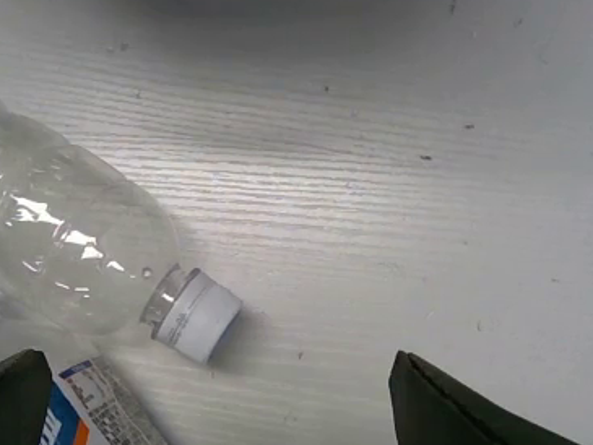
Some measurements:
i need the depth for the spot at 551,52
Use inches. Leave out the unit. 11.1
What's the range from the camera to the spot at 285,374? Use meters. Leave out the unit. 0.265
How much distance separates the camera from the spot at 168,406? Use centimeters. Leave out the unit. 26.4
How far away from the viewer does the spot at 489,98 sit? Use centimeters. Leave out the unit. 27.9
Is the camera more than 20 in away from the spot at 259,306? No.
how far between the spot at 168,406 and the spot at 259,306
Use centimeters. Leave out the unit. 5.9
